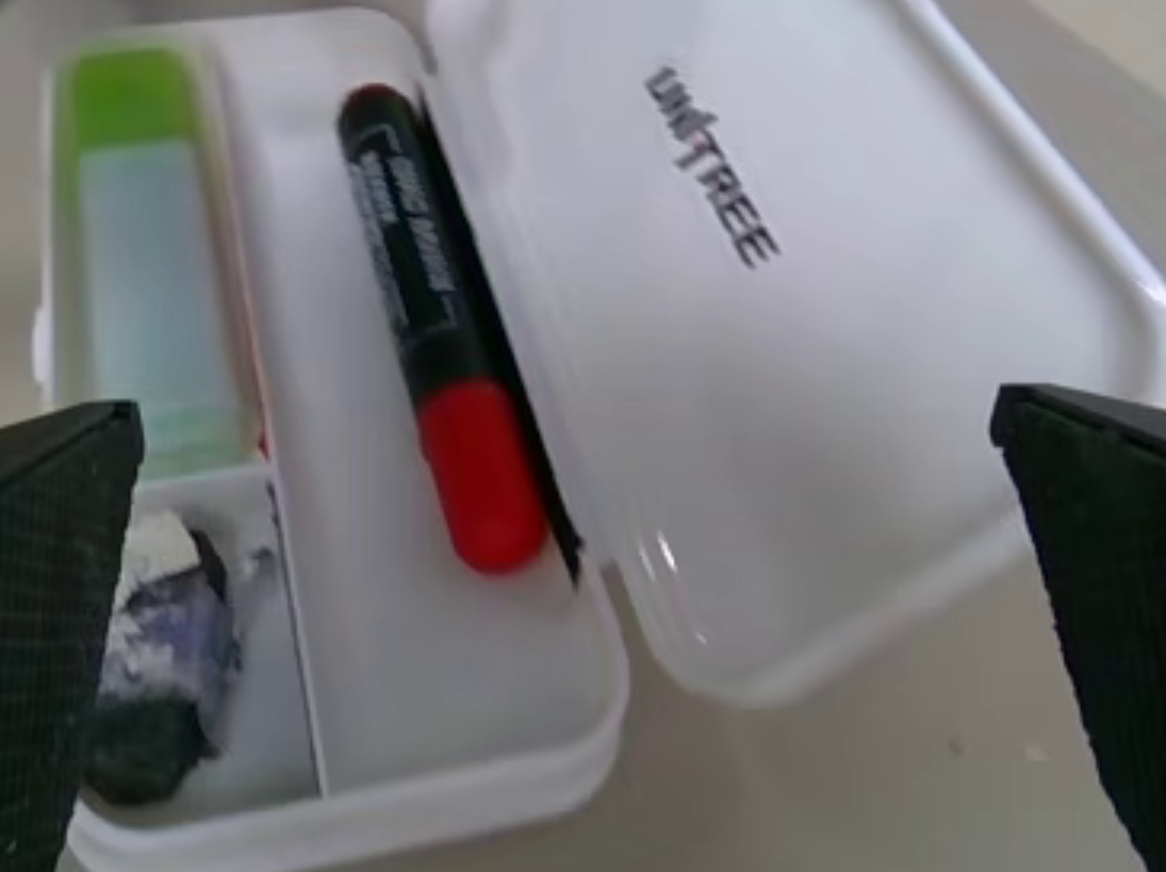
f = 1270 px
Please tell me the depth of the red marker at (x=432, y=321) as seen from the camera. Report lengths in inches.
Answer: 9.4 inches.
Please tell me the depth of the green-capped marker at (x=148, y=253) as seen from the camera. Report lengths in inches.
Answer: 10.1 inches.
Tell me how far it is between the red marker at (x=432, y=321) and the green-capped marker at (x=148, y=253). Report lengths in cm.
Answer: 6.2 centimetres.
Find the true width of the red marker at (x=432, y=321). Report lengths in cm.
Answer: 1.6 centimetres.
